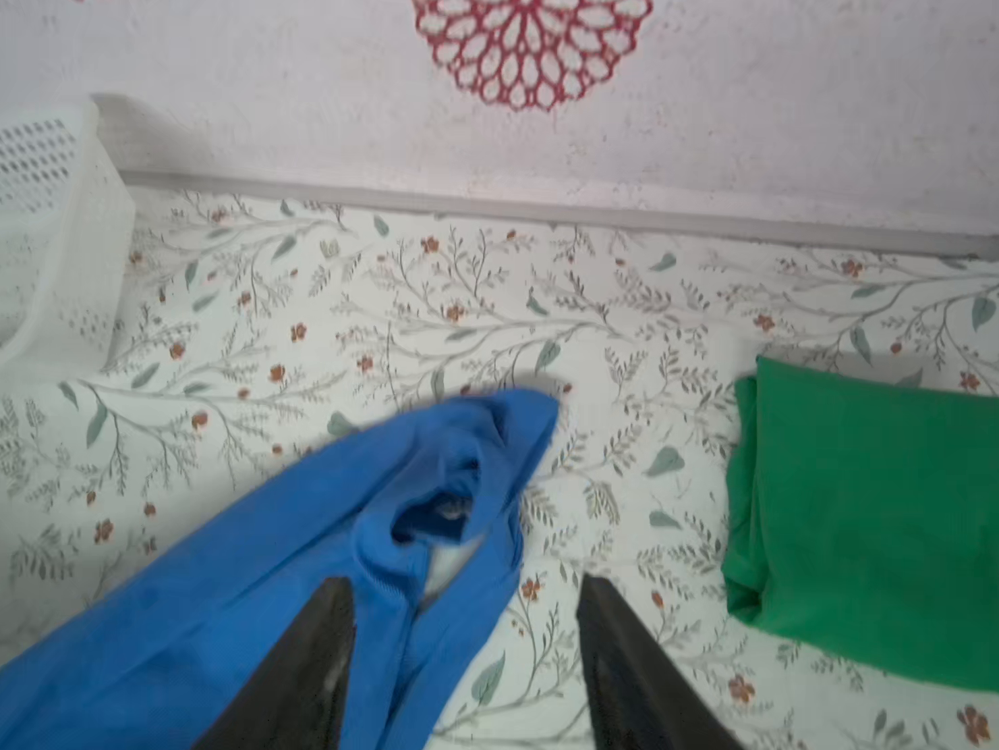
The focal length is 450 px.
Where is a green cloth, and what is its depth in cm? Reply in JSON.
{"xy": [873, 475], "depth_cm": 28.7}
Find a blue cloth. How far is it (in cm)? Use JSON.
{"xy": [131, 680], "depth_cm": 29.9}
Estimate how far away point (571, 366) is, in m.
0.381
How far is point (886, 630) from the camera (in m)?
0.257
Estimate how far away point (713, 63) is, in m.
0.330
